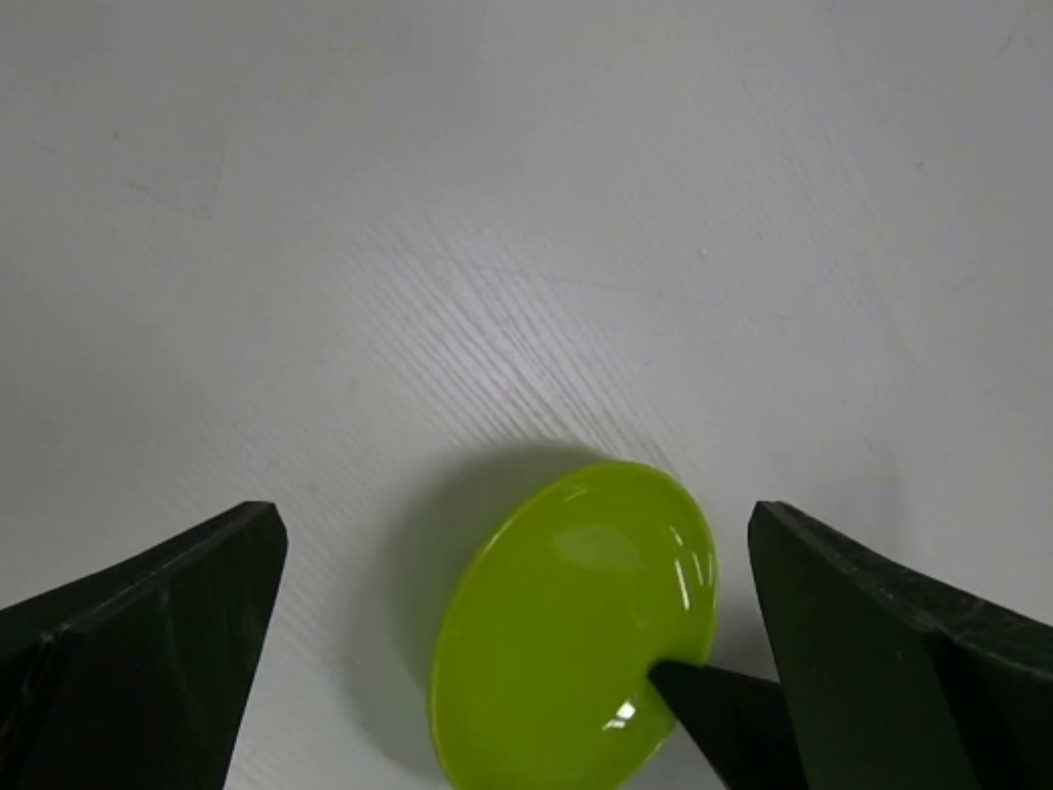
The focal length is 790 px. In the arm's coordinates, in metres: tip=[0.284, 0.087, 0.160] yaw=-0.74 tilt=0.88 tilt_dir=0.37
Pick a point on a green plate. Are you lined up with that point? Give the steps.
Green plate: at (593, 586)
Going straight down, the gripper lands at: (327, 431)
Offset right in the image ≈ 0.108 m
Offset up in the image ≈ -0.074 m
Image right, in the arm's axes = (cos(yaw), sin(yaw)) = (cos(-0.74), sin(-0.74)) = (0.738, -0.674)
Image up, in the arm's axes = (-sin(yaw), cos(yaw)) = (0.674, 0.738)
Move = offset right · image right + offset up · image up = 0.108 · (0.738, -0.674) + (-0.074) · (0.674, 0.738) = (0.030, -0.127) m
New position = tip + move = (0.284, 0.087) + (0.030, -0.127) = (0.314, -0.040) m
Length of the move = √(0.030² + (-0.127)²) = 0.130 m
Lined up (within 0.02 m)? 0.130 ≥ 0.02, so no
